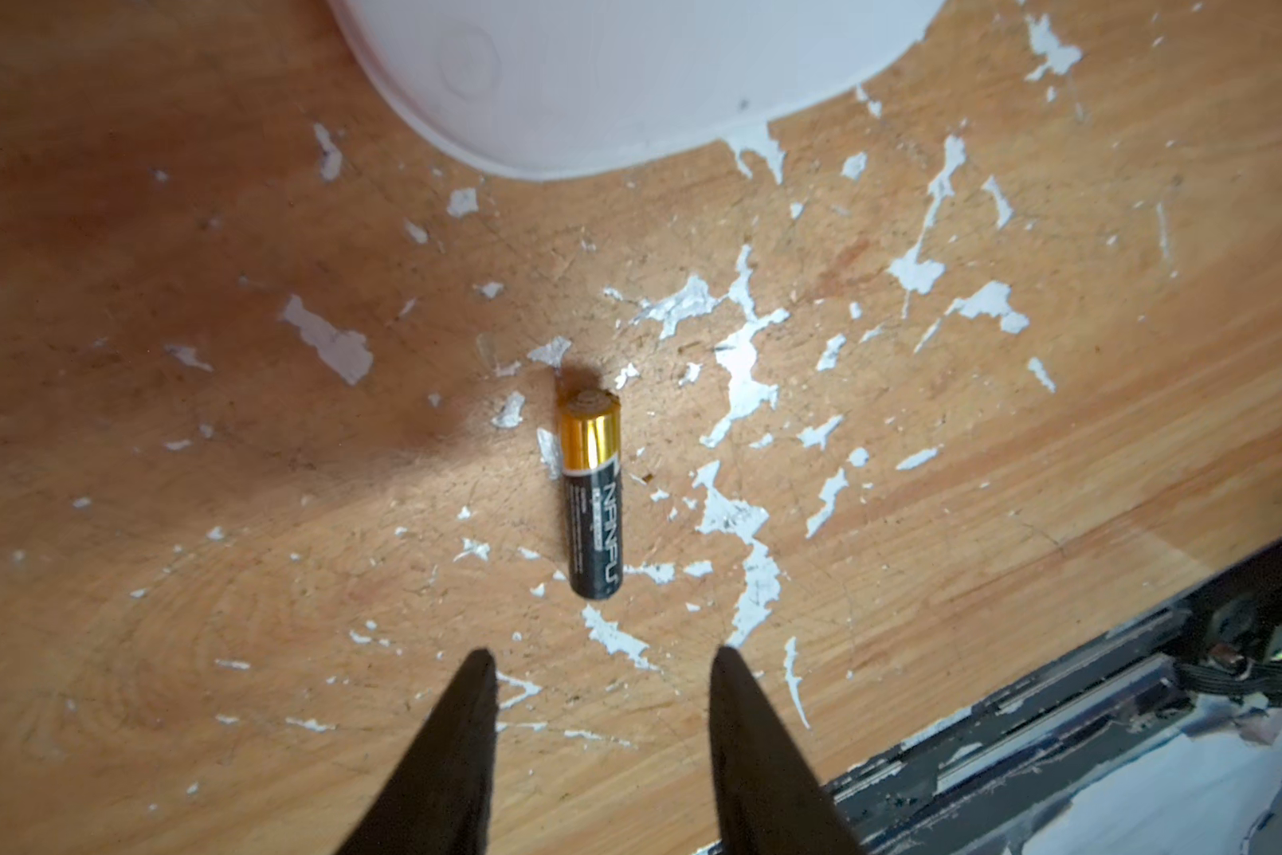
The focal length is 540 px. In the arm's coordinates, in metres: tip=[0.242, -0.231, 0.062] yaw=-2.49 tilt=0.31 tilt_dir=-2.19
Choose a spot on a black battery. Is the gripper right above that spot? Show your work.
Black battery: at (593, 507)
Where the gripper would land: (549, 520)
Offset right in the picture ≈ 0.007 m
Offset up in the picture ≈ 0.011 m
Picture right, in the arm's axes = (cos(yaw), sin(yaw)) = (cos(-2.49), sin(-2.49)) = (-0.795, -0.606)
Picture up, in the arm's axes = (-sin(yaw), cos(yaw)) = (0.606, -0.795)
Move = offset right * picture right + offset up * picture up = 0.007 * (-0.795, -0.606) + 0.011 * (0.606, -0.795) = (0.001, -0.013) m
New position = tip + move = (0.242, -0.231) + (0.001, -0.013) = (0.243, -0.244) m
Distance to move = sqrt(0.001^2 + (-0.013)^2) = 0.013 m
Lined up (within 0.02 m)? 0.013 < 0.02, so yes
